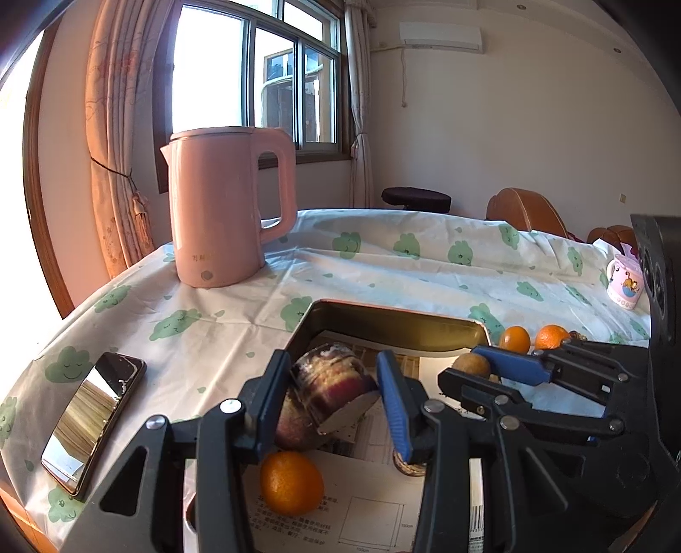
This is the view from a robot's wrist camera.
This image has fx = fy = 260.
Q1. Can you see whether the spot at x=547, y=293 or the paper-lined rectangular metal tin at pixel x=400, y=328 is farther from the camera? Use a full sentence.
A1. Looking at the spot at x=547, y=293 and the paper-lined rectangular metal tin at pixel x=400, y=328, the one further back is the spot at x=547, y=293.

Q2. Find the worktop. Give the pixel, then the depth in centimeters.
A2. x=425, y=277, 35.0 cm

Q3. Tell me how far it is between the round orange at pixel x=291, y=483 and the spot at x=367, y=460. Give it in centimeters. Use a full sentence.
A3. The round orange at pixel x=291, y=483 and the spot at x=367, y=460 are 5.9 cm apart.

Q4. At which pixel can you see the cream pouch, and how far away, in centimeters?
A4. This image doesn't seem to have a cream pouch in it.

